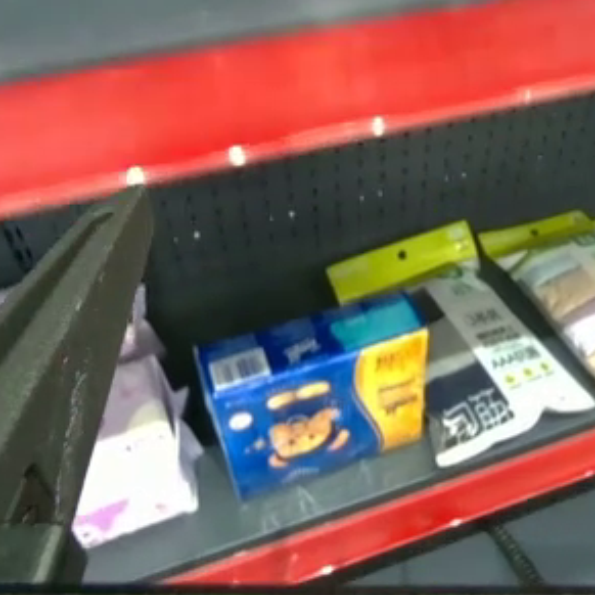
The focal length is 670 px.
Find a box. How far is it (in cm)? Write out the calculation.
Location: (311, 381)
Endpoints: (216, 423), (423, 367)
Span in the image = sqrt((423 - 216)^2 + (423 - 367)^2) = 214 px
Actual span: about 15.6 cm
Distance = focal length * actual span / span in the image = 670 * 15.6 / 214 = 48.8 cm
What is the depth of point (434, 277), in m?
0.676
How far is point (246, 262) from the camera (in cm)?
68.2
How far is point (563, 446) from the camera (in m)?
0.580
